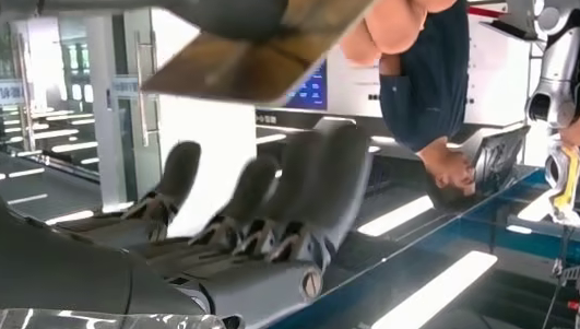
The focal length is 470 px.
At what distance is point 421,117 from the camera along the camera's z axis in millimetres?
1961

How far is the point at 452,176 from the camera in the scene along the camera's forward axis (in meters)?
2.054

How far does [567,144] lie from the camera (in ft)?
4.862

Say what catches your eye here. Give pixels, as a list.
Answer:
- ID card [295, 3]

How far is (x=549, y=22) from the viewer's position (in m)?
1.431

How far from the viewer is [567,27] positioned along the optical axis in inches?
55.68
